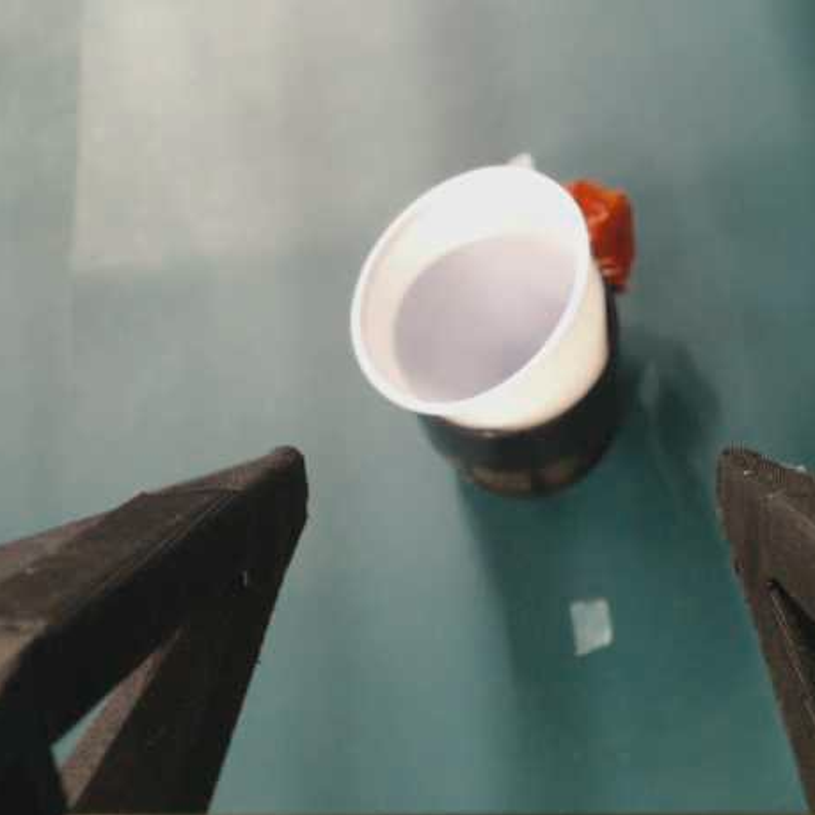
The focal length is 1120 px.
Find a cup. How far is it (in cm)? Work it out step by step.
Location: (482, 318)
Endpoints: (435, 189), (542, 490)
Size in the image = sqrt((542 - 435)**2 + (490 - 189)**2) = 319 px
True size ~ 10.6 cm
Depth = focal length * true size / size in the image = 1120 * 10.6 / 319 = 37.2 cm
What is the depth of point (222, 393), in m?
0.42
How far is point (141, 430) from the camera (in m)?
0.42
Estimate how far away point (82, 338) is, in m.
0.44
